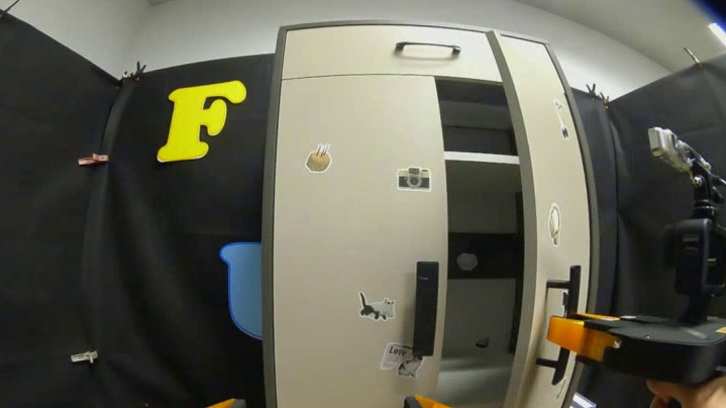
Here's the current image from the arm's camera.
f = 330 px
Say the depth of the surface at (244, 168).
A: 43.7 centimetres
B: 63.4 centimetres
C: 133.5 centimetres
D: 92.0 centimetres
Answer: D
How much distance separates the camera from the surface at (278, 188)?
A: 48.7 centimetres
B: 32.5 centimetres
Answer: A
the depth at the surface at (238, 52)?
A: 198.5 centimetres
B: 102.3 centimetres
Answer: B
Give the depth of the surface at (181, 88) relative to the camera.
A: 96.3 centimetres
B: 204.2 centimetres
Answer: A
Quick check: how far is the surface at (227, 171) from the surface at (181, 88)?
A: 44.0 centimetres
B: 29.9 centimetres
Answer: A
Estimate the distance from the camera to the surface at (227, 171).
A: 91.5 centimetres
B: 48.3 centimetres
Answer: A
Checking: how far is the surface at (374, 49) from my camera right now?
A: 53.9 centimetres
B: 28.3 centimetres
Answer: A
